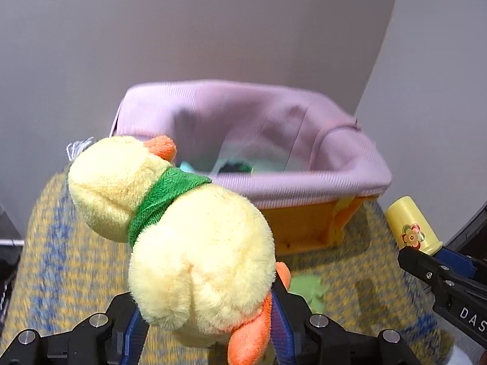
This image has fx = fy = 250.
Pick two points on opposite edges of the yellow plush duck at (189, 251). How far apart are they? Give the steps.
Real size ≈ 5.6 cm
Opposite edges: (129, 289), (258, 209)
Size in pixels = √((258 − 129)² + (289 − 209)²) = 152 px
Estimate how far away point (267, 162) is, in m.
0.391
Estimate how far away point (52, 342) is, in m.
0.064
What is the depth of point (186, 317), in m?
0.082
